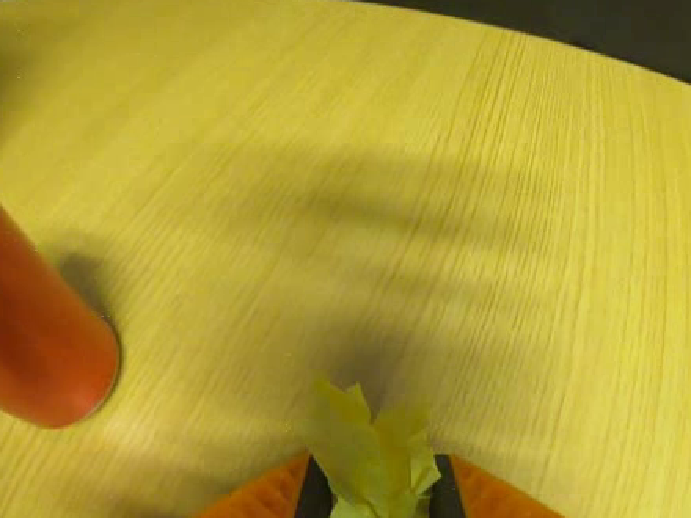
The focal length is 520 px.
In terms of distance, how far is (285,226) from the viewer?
228 millimetres

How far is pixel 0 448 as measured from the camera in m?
0.165

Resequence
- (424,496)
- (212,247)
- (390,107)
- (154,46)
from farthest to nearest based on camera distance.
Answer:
(154,46), (390,107), (212,247), (424,496)

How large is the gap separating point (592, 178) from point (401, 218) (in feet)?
0.364

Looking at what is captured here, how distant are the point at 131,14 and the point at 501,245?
0.396 metres

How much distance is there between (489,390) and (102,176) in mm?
233

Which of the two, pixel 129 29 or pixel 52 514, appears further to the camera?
pixel 129 29

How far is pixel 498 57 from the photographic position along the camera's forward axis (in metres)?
0.308

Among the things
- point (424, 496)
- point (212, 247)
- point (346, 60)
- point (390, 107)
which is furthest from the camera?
point (346, 60)

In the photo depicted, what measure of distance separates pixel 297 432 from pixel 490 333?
88mm

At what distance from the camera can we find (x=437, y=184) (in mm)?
240

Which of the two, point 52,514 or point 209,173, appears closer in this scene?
point 52,514

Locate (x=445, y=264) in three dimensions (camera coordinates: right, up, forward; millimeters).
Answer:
(43, -3, 213)

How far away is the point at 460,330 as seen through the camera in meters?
0.194

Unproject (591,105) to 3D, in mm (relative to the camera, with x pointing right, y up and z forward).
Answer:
(155, 112, 277)

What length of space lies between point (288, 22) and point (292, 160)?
0.174 metres

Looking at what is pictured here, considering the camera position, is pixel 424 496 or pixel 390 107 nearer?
pixel 424 496

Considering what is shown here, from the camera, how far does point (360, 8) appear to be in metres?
0.352

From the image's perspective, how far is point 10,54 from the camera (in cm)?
36.5

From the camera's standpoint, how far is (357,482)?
119 millimetres

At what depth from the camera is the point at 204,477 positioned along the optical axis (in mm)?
161

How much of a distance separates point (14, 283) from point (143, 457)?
0.092m

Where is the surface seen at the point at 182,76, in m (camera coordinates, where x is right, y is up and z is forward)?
(-0.111, 0.142, 0.307)
